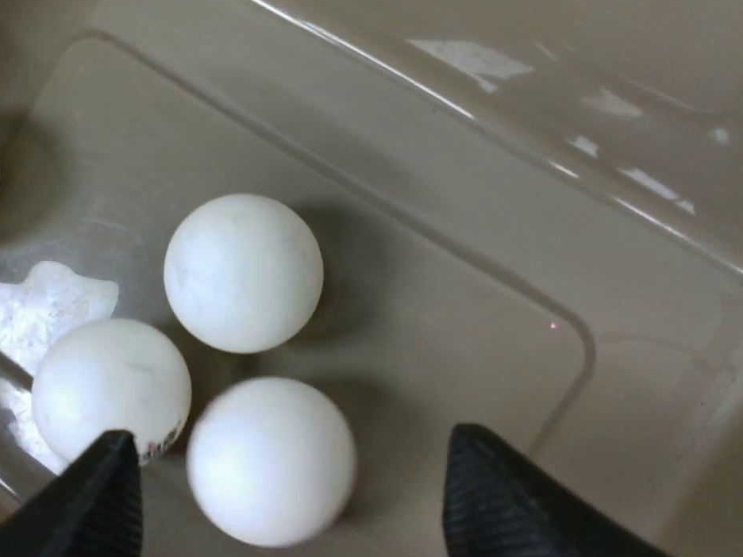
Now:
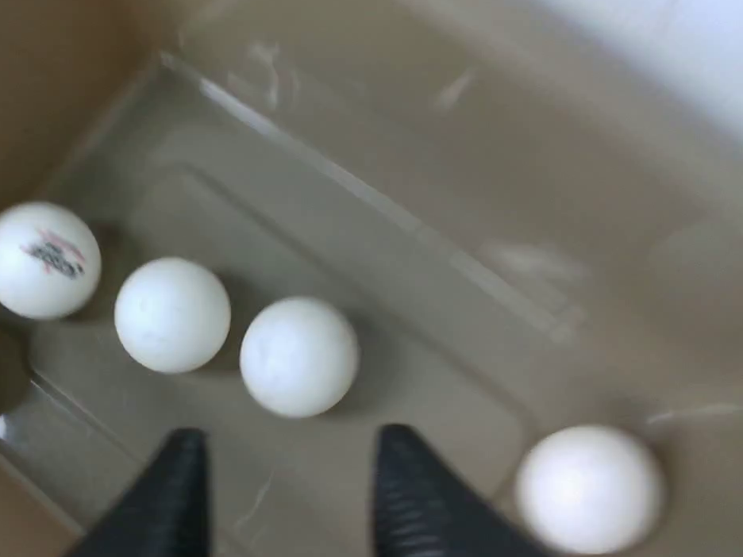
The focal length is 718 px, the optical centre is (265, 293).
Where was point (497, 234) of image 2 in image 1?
[517, 63]
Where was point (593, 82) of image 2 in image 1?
out of view
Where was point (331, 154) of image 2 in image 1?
out of view
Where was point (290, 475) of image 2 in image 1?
hidden
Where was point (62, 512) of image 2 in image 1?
out of view
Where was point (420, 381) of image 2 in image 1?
[423, 285]
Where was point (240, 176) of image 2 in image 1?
[167, 29]
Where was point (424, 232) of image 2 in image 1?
[420, 76]
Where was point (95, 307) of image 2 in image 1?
[3, 226]
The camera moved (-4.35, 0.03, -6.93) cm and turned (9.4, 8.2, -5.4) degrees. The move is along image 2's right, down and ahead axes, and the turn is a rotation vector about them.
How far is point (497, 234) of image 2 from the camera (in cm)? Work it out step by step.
Match in image 1: (517, 63)
Lens distortion: small
With the camera's turn undone = (517, 63) rotated by (-9.4, -8.2, 5.4) degrees = (413, 212)
Parallax in x = 413 - 497 = -84 px
Pixels from centre = 413 - 265 = 148 px
Depth = (focal length * move right - pixels from centre * move ahead) / parallax = (718 * (-4.35) - 148 * (-6.93)) / (-84) = (-3123.3 - (-1025.64)) / (-84) = -2097.66 / (-84) = 25.0 cm
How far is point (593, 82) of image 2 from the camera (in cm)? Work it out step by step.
Match in image 1: out of view, so can't triangulate
Estimated depth: about 18.4 cm
